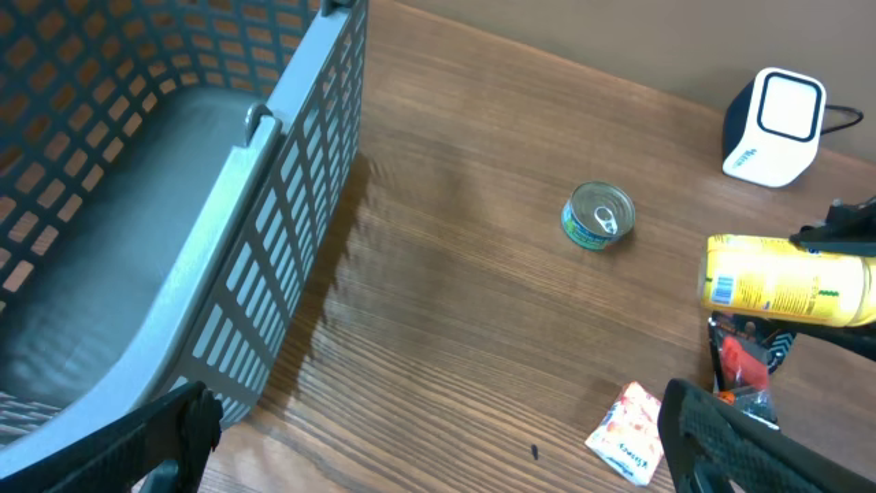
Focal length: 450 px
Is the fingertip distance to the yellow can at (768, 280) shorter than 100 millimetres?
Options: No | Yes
No
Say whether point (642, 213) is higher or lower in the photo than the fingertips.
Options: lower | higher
higher
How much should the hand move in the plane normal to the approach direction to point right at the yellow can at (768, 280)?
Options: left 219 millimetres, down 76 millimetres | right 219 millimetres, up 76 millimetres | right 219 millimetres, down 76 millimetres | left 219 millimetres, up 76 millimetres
right 219 millimetres, down 76 millimetres
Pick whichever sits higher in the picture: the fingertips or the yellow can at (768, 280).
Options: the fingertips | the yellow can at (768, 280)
the yellow can at (768, 280)
